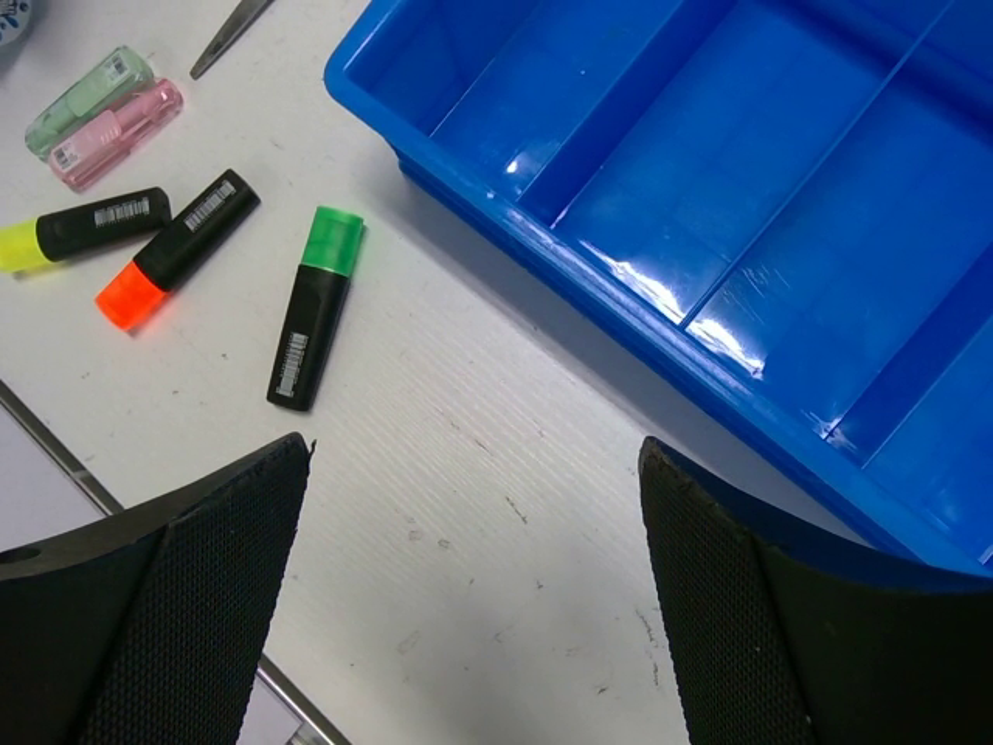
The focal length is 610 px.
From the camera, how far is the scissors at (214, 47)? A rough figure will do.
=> 0.35 m
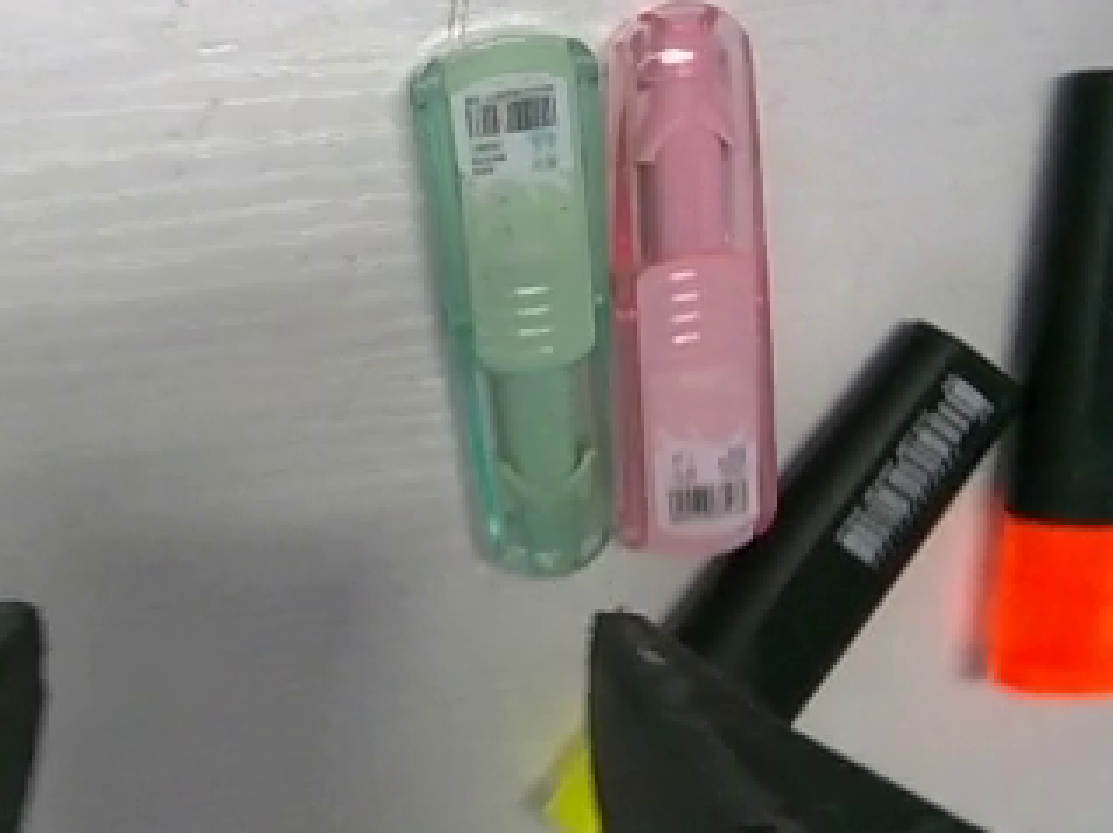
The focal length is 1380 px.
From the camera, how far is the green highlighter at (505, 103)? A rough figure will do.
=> 0.19 m
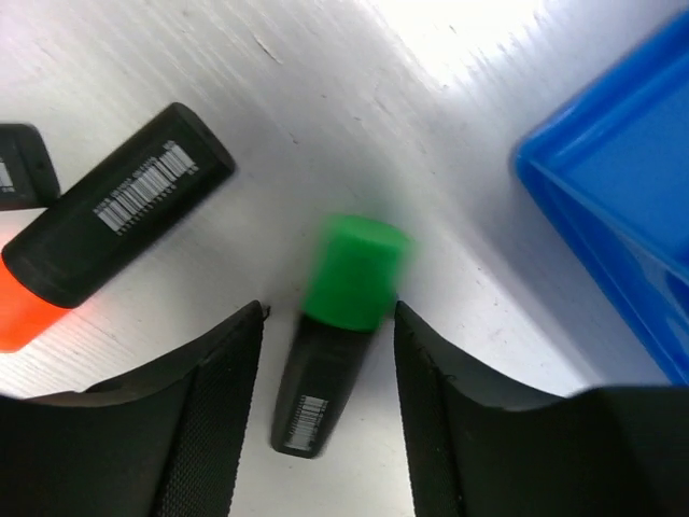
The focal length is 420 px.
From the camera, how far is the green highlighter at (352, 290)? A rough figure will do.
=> 0.13 m
